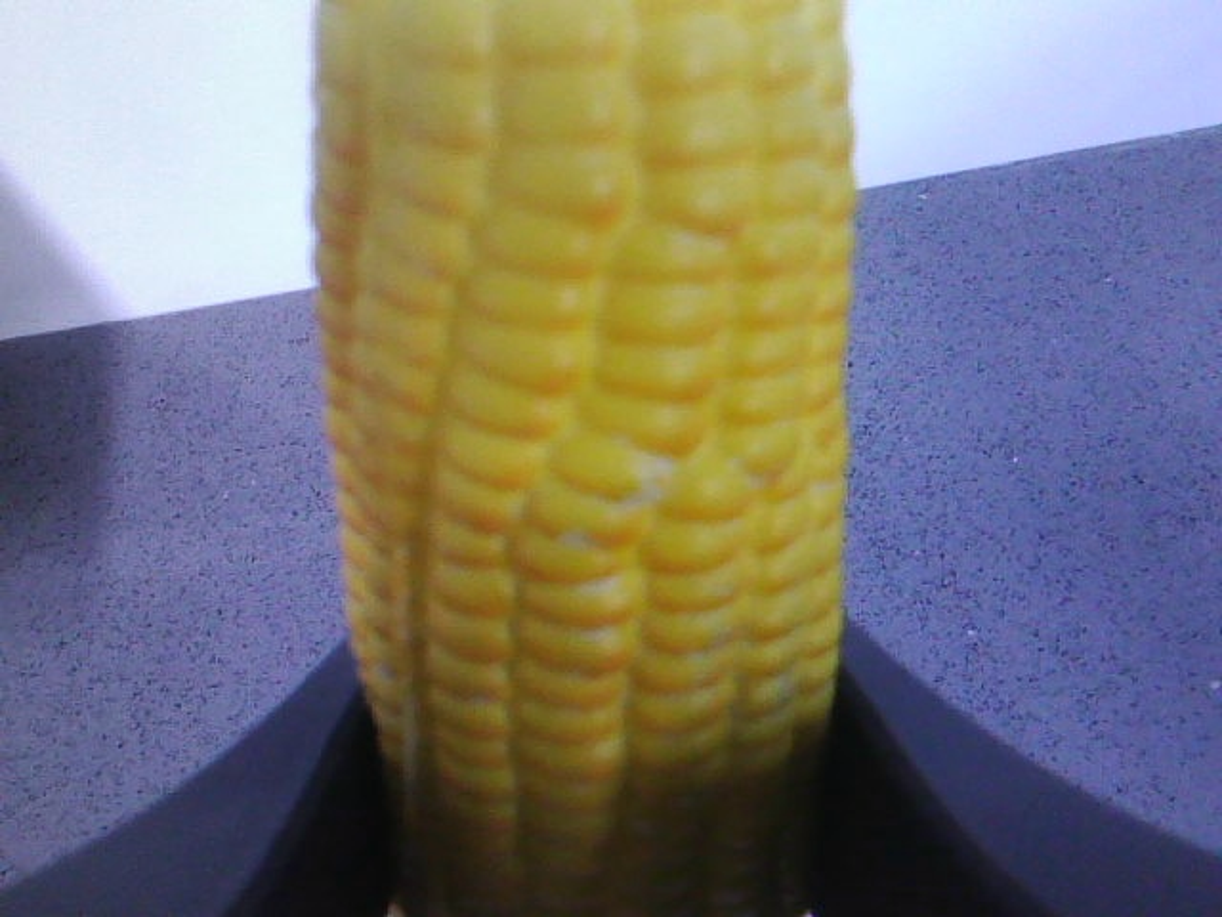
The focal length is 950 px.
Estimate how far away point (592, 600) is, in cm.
8.1
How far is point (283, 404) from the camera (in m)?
0.51
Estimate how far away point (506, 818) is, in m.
0.09
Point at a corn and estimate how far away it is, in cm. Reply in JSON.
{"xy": [583, 205], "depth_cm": 7.1}
